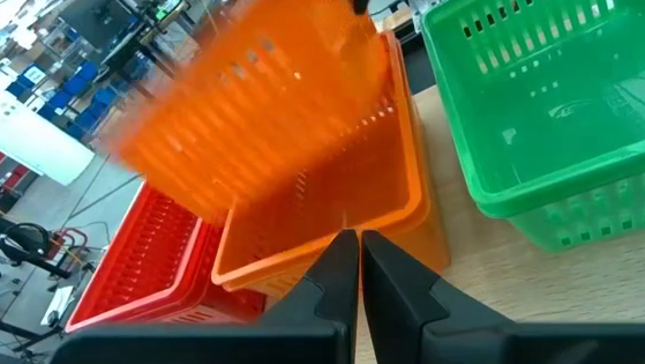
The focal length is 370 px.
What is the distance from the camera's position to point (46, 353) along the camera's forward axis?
2.48 meters

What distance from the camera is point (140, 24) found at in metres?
3.60

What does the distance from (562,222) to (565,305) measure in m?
0.04

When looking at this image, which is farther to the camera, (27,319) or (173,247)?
(27,319)

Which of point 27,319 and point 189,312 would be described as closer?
point 189,312

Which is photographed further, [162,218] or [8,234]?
[8,234]

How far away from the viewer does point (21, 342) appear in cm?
268.8

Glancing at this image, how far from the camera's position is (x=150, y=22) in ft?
11.79

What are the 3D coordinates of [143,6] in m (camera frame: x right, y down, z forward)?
(-1.737, -1.702, 3.600)

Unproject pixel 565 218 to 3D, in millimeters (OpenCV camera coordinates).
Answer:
(87, 13, 133)

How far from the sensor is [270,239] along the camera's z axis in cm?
22.6

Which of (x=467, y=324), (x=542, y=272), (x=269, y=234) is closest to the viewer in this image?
(x=467, y=324)

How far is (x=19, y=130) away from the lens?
13.854ft

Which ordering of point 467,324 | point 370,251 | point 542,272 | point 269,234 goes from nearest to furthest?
point 467,324
point 370,251
point 542,272
point 269,234

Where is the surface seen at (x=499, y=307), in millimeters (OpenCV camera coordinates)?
(76, 54, 159)

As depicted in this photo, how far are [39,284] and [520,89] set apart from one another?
4143mm

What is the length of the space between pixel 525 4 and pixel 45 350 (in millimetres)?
3268

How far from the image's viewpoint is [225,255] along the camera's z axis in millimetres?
194

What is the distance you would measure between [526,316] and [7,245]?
11.534ft

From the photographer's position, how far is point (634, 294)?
134 millimetres

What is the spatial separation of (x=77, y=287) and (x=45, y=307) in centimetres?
37.5

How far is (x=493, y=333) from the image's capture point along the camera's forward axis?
3.9cm

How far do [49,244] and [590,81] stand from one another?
3497mm
